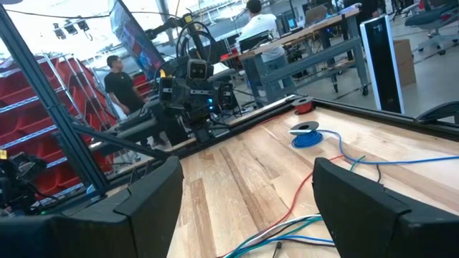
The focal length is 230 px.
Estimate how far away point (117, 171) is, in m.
0.786
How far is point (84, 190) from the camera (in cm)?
71.8
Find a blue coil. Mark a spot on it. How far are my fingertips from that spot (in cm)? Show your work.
Where the fingertips would meet: pixel (250, 168), depth ≈ 10.9 cm
Blue coil: pixel (305, 140), depth ≈ 51.1 cm
Ahead = object depth - fingertip depth = 51.1 - 10.9 = 40.2 cm
Right of the fingertips ≈ 16.1 cm
Down from the fingertips ≈ 0.7 cm
Straight-line distance = √(ahead² + right² + down²) = √(40.2² + 16.1² + 0.7²) = 43.3 cm
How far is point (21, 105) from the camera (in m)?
2.222
